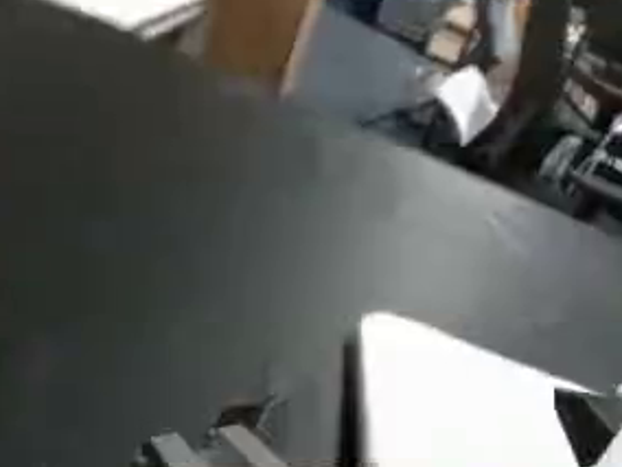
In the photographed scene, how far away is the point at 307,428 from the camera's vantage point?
0.263 m

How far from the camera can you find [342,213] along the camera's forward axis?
1.440 feet

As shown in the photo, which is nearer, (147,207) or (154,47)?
(147,207)

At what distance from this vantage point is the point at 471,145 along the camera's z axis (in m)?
2.065

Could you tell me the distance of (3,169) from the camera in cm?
34.4

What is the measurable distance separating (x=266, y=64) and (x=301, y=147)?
635 millimetres

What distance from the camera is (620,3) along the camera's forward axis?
7.780 ft

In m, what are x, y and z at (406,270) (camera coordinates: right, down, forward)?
(0.055, 0.021, 0.405)

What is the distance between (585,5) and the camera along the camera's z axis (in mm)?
2428

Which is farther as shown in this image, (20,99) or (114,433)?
(20,99)

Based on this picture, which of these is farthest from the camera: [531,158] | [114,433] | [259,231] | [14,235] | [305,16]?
[531,158]

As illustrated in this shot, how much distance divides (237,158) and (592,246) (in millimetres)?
292

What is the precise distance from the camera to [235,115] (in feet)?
1.707

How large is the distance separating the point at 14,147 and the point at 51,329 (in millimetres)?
137

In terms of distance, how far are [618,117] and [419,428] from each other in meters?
2.348

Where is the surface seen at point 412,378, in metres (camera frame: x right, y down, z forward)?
(0.043, 0.059, 0.293)

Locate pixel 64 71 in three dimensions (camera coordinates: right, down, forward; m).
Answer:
(-0.153, -0.102, 0.475)

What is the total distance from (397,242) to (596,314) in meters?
0.139

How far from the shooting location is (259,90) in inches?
23.24

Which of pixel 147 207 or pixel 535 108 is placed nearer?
pixel 147 207

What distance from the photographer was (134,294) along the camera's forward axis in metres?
0.298

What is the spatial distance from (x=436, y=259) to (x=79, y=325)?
0.743 feet

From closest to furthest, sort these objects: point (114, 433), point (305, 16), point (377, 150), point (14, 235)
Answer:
point (114, 433), point (14, 235), point (377, 150), point (305, 16)
